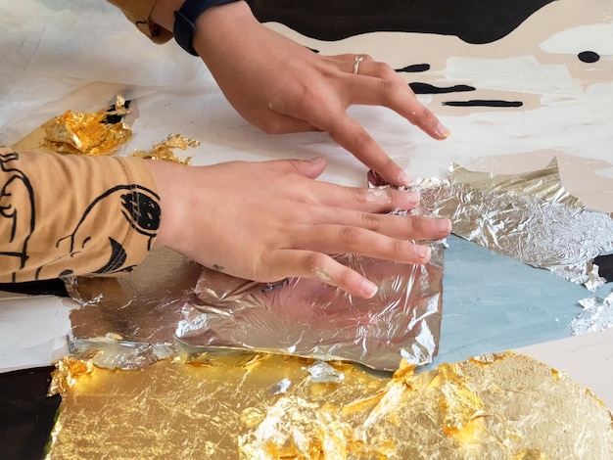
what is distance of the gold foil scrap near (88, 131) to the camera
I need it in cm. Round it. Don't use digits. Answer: Sixty-six centimetres
